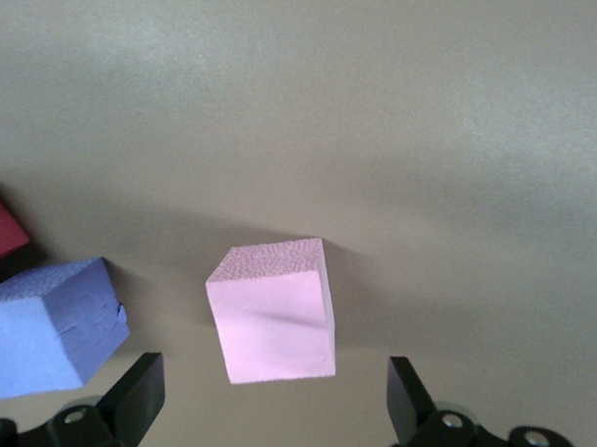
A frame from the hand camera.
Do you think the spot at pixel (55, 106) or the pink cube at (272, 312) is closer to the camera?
pink cube at (272, 312)
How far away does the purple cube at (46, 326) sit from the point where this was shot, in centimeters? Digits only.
21.3
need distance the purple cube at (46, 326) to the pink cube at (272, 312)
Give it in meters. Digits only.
0.130
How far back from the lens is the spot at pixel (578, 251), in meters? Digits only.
0.235
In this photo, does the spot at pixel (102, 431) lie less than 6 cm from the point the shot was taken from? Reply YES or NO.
NO.
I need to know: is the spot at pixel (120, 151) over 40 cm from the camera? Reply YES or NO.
NO.
